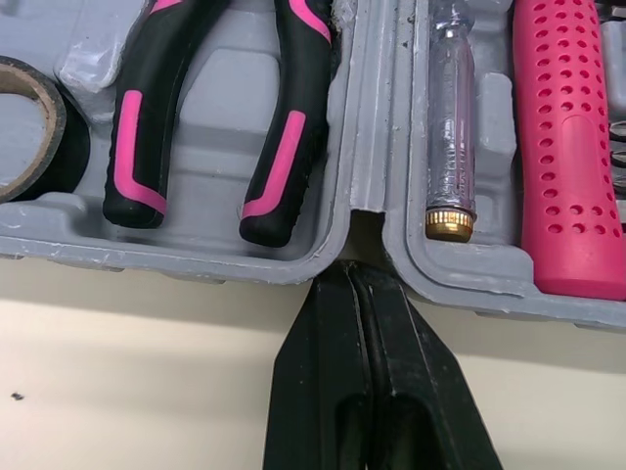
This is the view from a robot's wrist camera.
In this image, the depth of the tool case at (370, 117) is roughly 9 cm.
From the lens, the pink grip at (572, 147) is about 9 cm away.
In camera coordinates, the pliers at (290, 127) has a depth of 9 cm.
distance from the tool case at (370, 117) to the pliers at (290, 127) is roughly 2 cm
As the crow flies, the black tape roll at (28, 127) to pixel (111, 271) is 4 cm.
